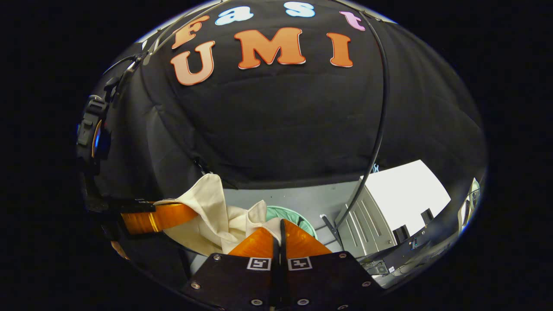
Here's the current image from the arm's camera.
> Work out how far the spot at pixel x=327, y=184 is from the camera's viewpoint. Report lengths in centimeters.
136.0 centimeters.
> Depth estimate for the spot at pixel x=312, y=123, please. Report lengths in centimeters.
90.7 centimeters.
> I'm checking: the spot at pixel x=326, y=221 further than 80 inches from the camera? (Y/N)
N.
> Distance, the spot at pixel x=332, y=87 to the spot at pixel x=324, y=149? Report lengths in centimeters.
55.4 centimeters.
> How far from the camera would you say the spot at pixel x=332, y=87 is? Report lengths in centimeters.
72.4 centimeters.
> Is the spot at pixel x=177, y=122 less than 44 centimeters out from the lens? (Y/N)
N.
